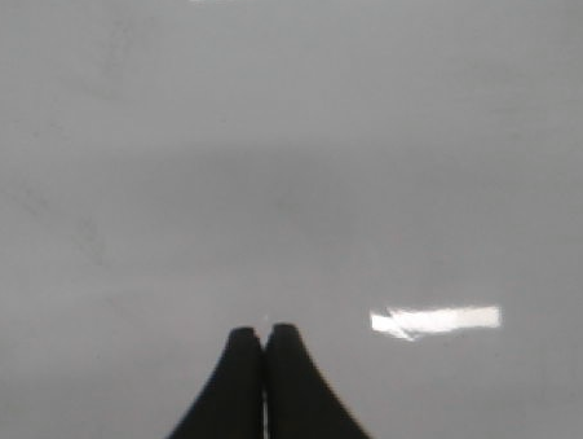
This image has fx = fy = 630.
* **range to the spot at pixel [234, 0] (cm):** 19.0
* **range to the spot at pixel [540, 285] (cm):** 18.5
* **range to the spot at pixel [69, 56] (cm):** 19.4
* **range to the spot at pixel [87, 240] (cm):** 19.4
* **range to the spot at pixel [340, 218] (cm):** 18.9
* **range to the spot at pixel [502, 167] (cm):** 18.5
